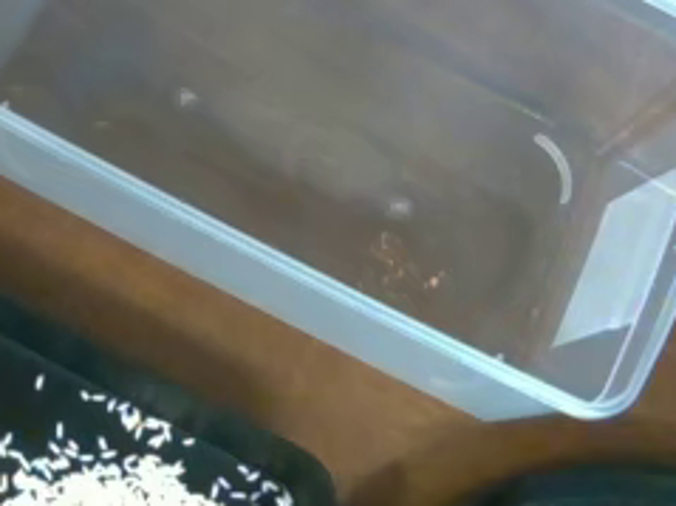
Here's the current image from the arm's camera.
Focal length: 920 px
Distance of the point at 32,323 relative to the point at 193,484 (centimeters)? Approximately 10.2 centimeters.
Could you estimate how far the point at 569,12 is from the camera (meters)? The point at 569,12 sits about 0.448 meters away.
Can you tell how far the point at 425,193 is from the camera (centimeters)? Roughly 48.0 centimeters from the viewpoint.
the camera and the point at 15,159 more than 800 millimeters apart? No
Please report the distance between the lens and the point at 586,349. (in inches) Roughly 16.0 inches from the viewpoint.
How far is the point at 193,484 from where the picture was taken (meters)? Its depth is about 0.401 meters.
